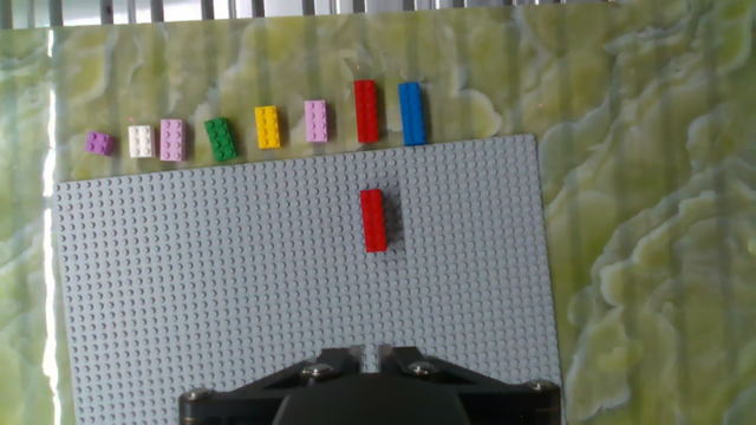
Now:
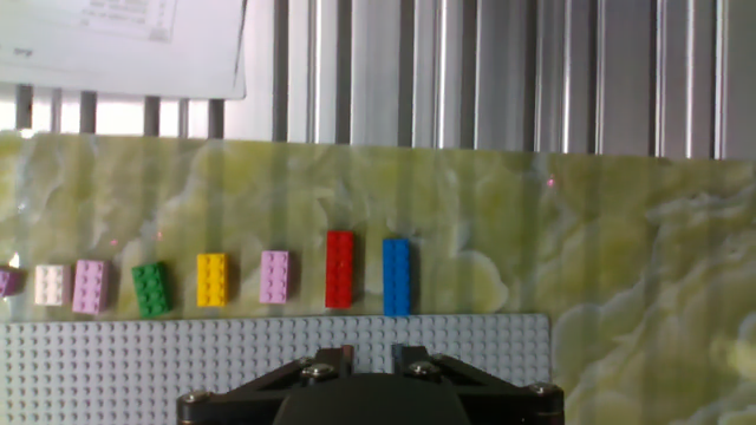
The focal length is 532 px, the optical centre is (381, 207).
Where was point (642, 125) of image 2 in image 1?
out of view
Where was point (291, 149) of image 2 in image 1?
[318, 20]
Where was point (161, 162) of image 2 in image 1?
[217, 39]
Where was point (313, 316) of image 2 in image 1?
[349, 152]
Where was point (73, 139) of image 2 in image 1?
[147, 27]
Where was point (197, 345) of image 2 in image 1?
[261, 181]
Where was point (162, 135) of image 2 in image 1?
[216, 18]
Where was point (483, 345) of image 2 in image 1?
[485, 162]
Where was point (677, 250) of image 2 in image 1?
[632, 74]
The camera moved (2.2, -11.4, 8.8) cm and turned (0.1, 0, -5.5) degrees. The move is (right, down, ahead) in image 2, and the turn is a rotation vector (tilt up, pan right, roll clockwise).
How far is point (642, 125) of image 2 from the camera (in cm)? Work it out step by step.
Same point in image 1: out of view, so can't triangulate
Depth ≈ 34.4 cm
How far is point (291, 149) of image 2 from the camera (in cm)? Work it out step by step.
Same point in image 1: (318, 20)
Lens distortion: small
With the camera's turn undone = (318, 20) rotated by (-0.1, 0, 5.5) degrees = (336, 16)
Disparity in y = 16 - 149 = -133 px
Pixels from centre = 16 - 207 = -191 px
Depth = (focal length · move down - pixels from centre · move ahead) / disparity = (532 · (-11.4) - (-191) · 8.8) / (-133) = (-6064.8 - (-1680.8)) / (-133) = -4384 / (-133) = 33.0 cm
